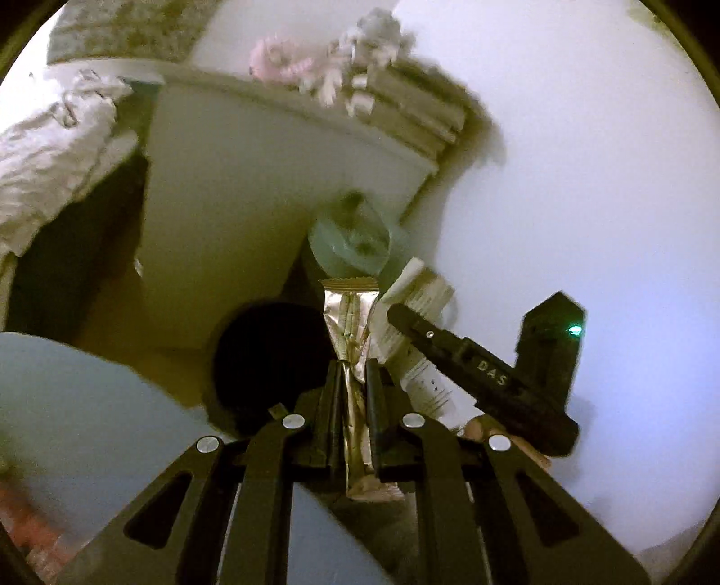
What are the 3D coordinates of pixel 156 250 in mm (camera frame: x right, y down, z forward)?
(-402, -103, 454)

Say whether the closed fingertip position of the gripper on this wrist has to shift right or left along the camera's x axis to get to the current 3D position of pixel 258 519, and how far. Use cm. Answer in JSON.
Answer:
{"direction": "left", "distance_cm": 1.9}

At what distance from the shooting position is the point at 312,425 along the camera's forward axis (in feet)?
0.27

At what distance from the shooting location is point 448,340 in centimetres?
17.5

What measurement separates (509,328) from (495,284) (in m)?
0.08

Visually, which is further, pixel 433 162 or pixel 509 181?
pixel 433 162

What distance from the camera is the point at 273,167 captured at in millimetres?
430

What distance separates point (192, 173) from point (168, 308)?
1.135ft

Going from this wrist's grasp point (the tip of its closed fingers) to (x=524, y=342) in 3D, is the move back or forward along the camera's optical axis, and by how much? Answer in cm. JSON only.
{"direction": "forward", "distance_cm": 6.1}

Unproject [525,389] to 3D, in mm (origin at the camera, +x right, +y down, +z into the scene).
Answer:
(121, 62, 161)

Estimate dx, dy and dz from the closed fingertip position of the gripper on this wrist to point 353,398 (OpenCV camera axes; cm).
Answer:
(0.0, 0.5, -2.3)

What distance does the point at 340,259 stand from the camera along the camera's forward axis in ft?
1.35

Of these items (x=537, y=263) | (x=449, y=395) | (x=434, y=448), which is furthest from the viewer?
(x=449, y=395)

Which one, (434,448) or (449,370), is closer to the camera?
(434,448)

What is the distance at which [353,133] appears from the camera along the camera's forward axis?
0.43m

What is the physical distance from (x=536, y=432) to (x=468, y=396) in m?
0.32

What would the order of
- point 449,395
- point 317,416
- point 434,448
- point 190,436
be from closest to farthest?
1. point 434,448
2. point 317,416
3. point 190,436
4. point 449,395

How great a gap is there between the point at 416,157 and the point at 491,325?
35.4 centimetres

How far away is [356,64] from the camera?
0.45m

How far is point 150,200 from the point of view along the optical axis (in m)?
0.38

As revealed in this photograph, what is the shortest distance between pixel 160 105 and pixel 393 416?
49.8cm

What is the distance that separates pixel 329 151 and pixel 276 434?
18.83 inches

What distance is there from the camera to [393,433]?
3.05 inches

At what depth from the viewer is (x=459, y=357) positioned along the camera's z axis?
0.17m

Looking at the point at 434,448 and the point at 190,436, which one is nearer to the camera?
the point at 434,448

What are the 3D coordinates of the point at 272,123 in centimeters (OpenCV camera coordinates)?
(-13.2, -28.9, 37.0)

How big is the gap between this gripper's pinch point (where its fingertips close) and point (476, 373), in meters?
0.09
